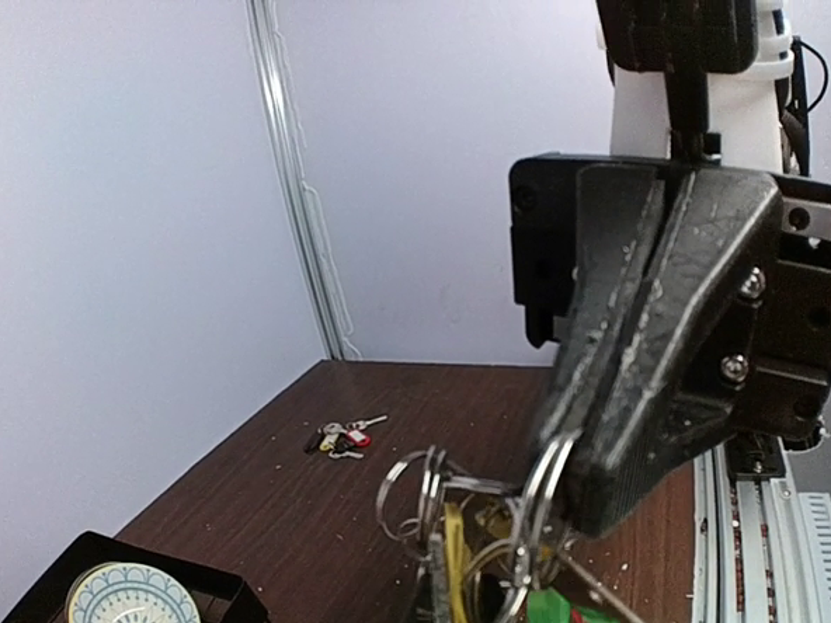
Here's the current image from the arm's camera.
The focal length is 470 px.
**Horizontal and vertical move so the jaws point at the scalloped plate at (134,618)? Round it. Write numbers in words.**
thirty-one centimetres to the left, then twenty-eight centimetres down

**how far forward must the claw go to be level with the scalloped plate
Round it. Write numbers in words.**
twelve centimetres

